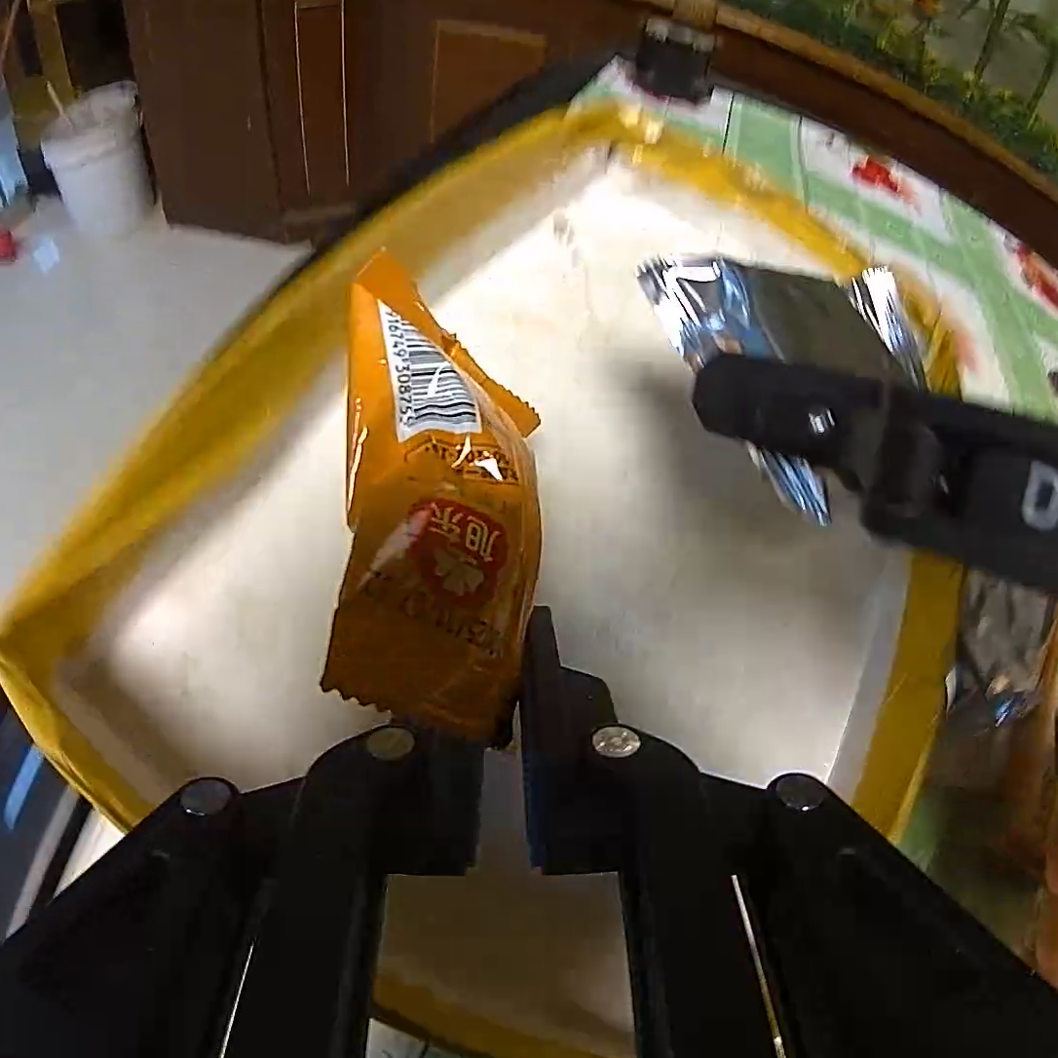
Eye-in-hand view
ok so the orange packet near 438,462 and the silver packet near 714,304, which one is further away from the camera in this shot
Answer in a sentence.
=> Looking at the orange packet near 438,462 and the silver packet near 714,304, the one further back is the silver packet.
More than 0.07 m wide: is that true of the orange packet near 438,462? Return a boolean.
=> False
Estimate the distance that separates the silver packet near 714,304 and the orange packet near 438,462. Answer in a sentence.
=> distance from the silver packet near 714,304 to the orange packet near 438,462 is roughly 3.3 in
